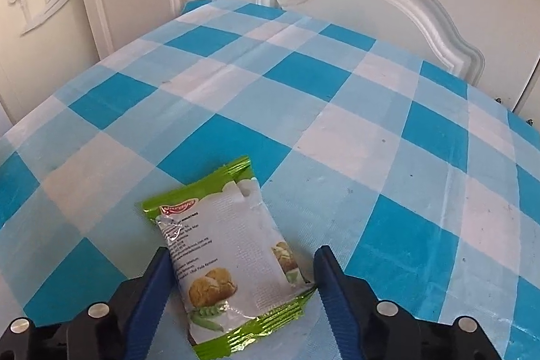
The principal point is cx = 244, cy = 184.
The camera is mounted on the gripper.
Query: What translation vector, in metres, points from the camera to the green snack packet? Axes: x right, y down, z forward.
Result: [-0.001, 0.039, 0.102]
